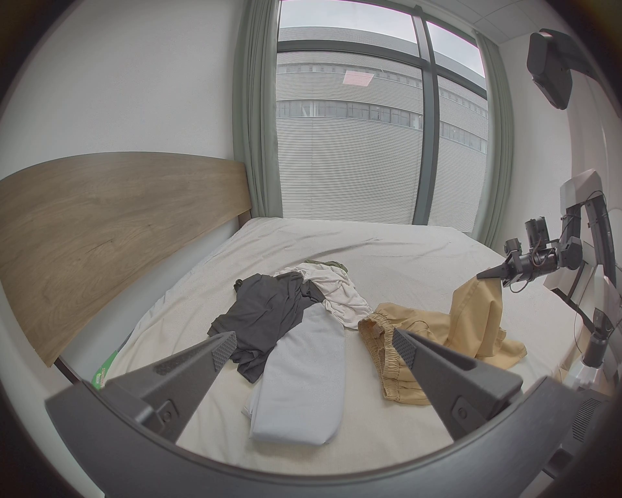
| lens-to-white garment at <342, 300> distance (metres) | 0.467 |
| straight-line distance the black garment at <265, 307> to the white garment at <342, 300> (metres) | 0.216 |
